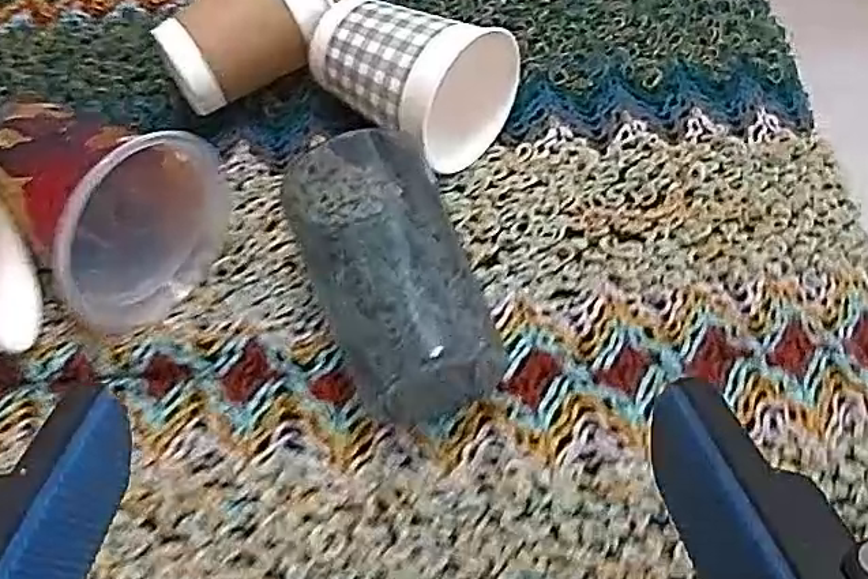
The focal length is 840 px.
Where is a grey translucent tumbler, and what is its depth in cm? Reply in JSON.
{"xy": [390, 277], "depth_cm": 30.9}
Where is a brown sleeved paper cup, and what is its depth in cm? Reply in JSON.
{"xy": [247, 25], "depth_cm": 40.6}
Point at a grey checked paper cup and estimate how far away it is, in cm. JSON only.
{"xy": [410, 72], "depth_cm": 36.8}
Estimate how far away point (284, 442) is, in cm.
32.4
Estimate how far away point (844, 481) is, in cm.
28.9
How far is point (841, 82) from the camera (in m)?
1.327
